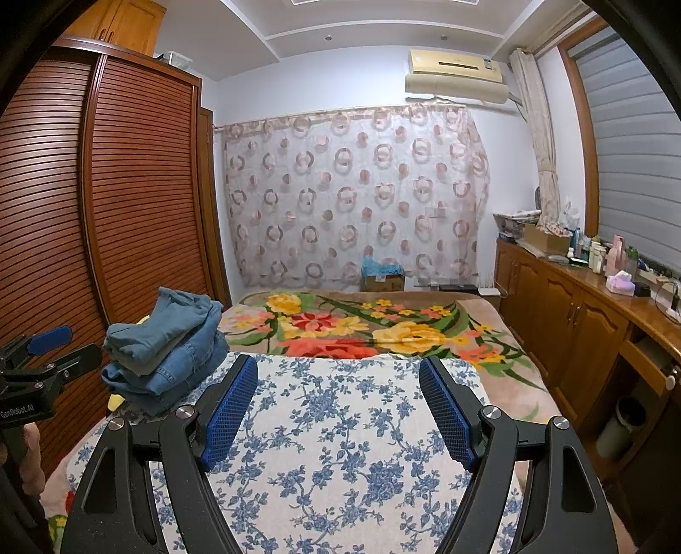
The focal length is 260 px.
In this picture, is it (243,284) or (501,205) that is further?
(243,284)

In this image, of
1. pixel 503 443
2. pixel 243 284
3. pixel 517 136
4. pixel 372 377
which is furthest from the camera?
pixel 243 284

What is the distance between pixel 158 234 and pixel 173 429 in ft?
4.338

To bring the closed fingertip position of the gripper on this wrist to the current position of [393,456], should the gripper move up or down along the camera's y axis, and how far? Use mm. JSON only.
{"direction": "down", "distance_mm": 201}

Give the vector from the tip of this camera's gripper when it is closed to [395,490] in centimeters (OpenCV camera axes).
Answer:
(7.5, 22.3, 14.5)

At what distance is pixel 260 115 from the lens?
207.7 cm

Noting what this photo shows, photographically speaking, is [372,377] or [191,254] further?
[191,254]

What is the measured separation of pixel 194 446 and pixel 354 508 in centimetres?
29.6

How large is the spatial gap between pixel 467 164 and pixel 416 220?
0.724 meters

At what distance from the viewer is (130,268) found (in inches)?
35.07

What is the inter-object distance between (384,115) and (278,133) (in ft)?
3.220

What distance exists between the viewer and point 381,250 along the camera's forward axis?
2.376m

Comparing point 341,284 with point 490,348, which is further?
point 341,284

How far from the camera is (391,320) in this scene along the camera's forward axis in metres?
1.354

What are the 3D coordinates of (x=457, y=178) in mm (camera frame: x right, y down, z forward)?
(1069, -1012, 2038)

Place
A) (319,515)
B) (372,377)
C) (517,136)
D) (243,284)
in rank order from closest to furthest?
(319,515)
(372,377)
(517,136)
(243,284)

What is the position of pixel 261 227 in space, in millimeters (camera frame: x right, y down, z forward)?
(-733, -626, 2457)

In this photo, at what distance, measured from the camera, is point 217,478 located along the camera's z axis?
0.955ft

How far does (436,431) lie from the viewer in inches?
14.31

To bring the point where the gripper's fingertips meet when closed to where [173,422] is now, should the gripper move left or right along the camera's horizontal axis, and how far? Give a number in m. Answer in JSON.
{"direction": "left", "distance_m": 0.059}

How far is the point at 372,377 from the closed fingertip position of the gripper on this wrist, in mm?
413

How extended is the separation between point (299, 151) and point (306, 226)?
2.299 feet

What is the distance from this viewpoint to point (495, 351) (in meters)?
1.010

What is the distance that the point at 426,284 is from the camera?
2.393 metres

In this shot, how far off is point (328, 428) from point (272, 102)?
2.676m

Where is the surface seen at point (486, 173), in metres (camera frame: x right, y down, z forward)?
(1.356, -1.081, 1.969)

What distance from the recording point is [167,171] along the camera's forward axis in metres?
1.063
